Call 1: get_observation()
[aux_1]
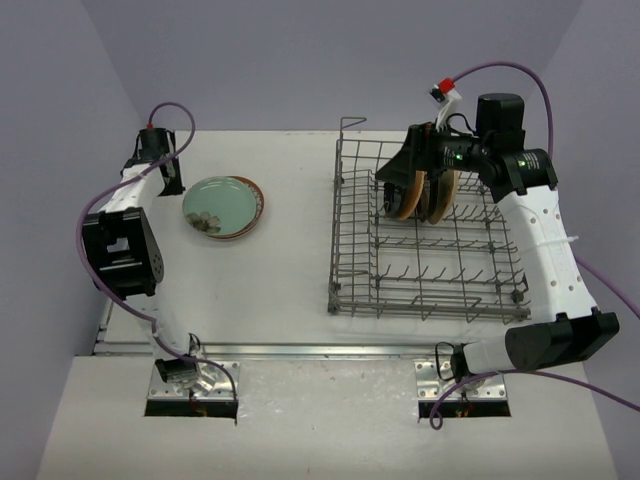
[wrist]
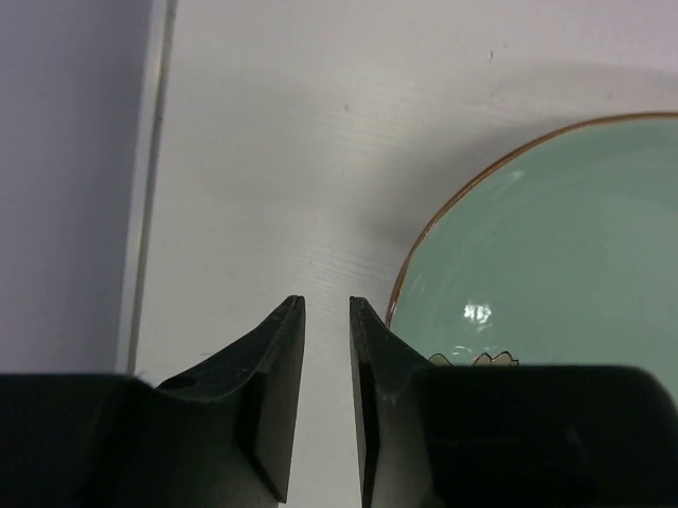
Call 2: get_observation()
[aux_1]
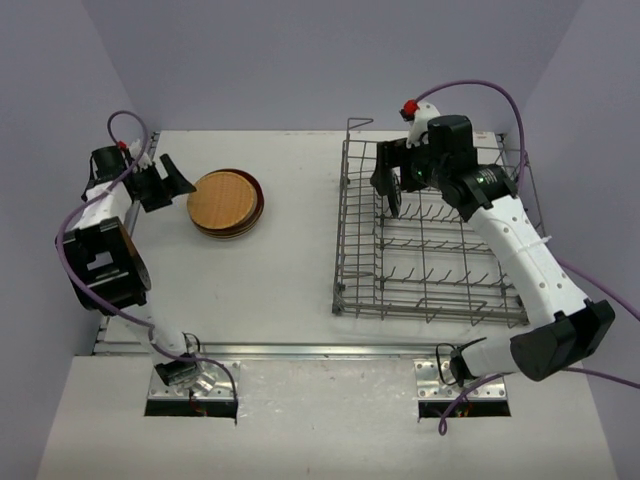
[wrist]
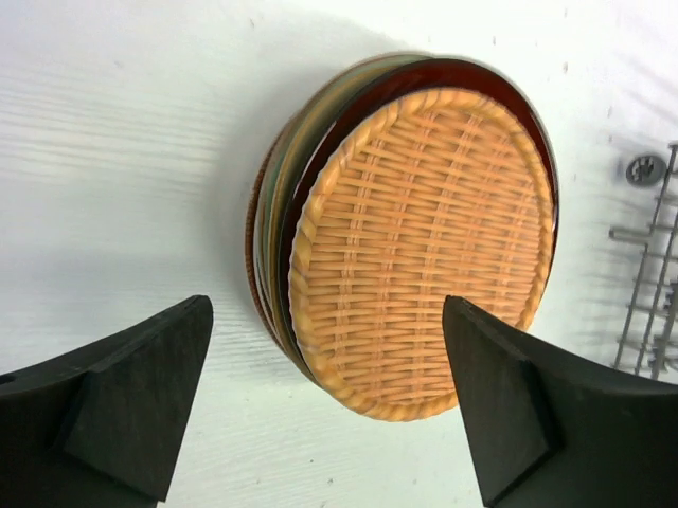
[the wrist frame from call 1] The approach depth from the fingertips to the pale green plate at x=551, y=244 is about 5.7 centimeters.
